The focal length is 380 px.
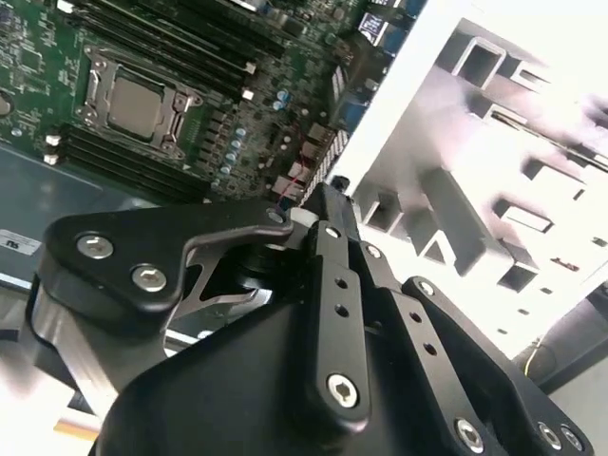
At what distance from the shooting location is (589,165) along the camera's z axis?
0.333 meters

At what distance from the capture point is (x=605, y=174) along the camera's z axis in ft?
1.111

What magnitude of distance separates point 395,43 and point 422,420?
17.9 centimetres

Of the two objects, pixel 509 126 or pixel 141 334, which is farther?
pixel 509 126

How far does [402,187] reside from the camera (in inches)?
14.87

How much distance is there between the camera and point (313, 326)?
0.077 metres

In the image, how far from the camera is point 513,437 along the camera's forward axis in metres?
0.083

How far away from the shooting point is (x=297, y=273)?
11.4 cm

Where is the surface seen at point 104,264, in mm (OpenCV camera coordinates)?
(-38, 8, 72)

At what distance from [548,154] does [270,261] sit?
35.0 cm

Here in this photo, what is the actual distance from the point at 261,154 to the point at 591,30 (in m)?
0.292

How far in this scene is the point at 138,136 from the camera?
0.342m

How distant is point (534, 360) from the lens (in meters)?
1.689

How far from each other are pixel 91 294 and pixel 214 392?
0.029 metres

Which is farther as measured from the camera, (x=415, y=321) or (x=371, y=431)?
(x=415, y=321)

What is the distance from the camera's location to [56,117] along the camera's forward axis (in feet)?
1.115

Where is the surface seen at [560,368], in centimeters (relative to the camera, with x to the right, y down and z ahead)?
(118.6, 65.9, 171.4)

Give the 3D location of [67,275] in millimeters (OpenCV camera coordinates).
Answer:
(-43, 9, 69)

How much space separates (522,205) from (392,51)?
26.9 cm

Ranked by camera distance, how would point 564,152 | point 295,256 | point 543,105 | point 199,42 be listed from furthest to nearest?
point 564,152, point 543,105, point 199,42, point 295,256

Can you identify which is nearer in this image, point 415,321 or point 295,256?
point 415,321

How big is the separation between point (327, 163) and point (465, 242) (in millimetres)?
117

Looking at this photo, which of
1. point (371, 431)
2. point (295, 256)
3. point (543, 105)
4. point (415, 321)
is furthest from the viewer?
point (543, 105)
